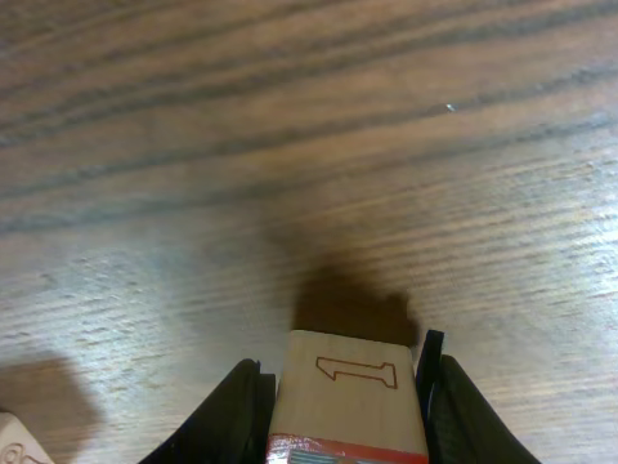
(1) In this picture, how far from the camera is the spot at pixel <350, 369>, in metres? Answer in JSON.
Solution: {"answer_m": 0.090}
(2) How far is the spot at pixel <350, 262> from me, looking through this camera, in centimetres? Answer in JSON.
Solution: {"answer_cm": 9.4}
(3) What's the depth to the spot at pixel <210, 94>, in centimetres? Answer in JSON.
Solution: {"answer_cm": 8.2}
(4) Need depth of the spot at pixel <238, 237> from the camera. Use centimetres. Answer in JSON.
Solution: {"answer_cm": 9.5}
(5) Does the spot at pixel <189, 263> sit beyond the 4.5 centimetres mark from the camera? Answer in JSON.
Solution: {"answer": true}
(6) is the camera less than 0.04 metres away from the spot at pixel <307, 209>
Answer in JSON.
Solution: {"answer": false}
